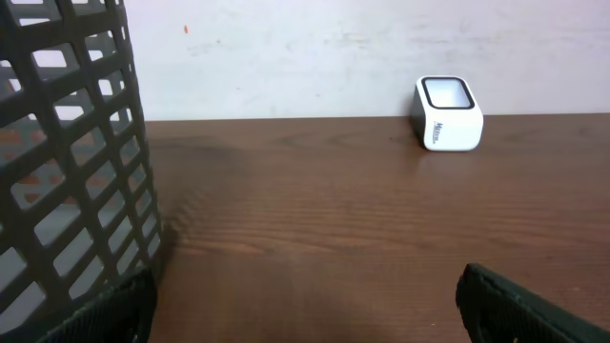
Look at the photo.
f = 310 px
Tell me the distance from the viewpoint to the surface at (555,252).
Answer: The camera is 12.3 inches from the surface at (555,252).
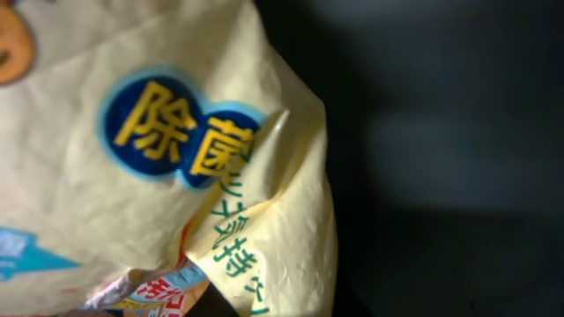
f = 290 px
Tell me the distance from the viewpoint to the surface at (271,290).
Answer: The camera is 2.7 inches from the surface at (271,290).
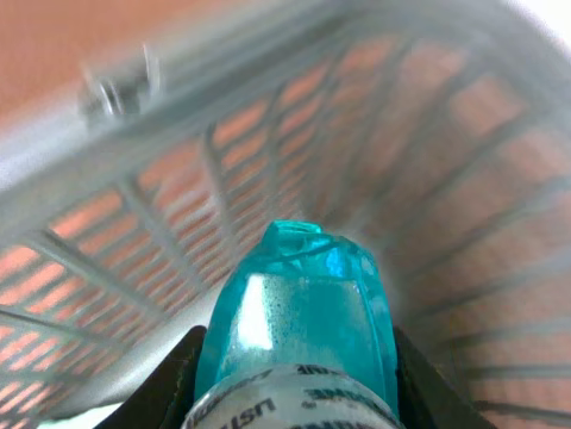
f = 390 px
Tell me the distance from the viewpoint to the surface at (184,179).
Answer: The camera is 7.7 inches from the surface at (184,179).
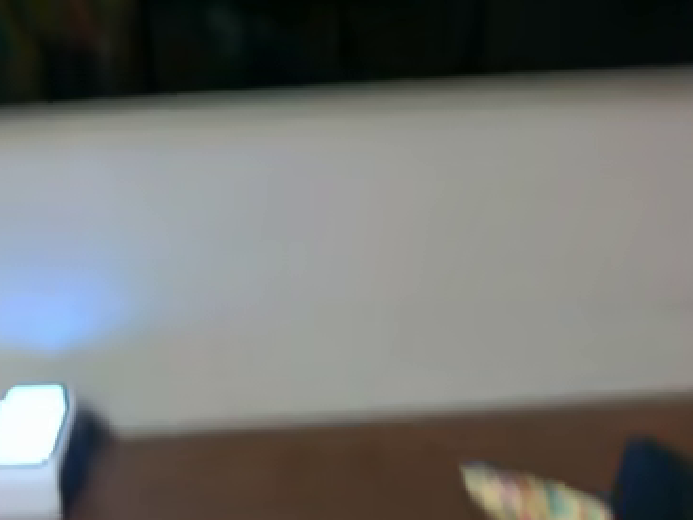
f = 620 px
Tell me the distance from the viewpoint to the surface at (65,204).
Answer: The camera is 24.4 inches from the surface at (65,204).
